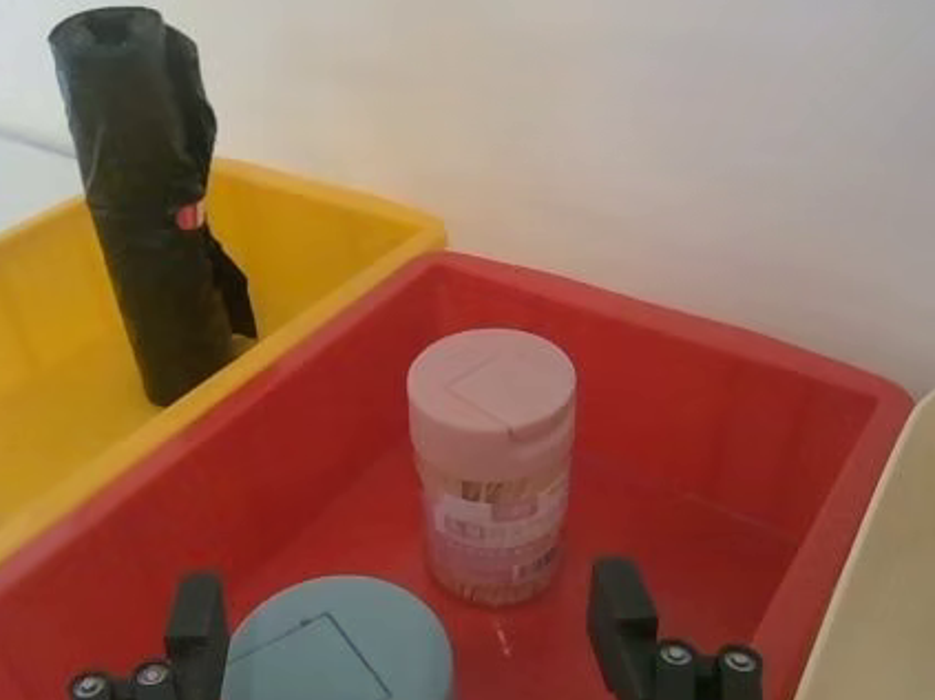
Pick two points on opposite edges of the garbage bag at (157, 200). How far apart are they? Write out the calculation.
Physical span ≈ 4.4 cm
Opposite edges: (92, 216), (204, 189)
Span in the image = √((204 - 92)² + (216 - 189)²) = 115 px
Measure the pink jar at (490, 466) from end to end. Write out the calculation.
Physical span ≈ 8.8 cm
Opposite edges: (490, 330), (490, 603)
Span in the image = 603 - 330 = 273 px
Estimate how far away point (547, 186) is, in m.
0.41
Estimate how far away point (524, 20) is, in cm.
36.9
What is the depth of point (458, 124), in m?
0.42
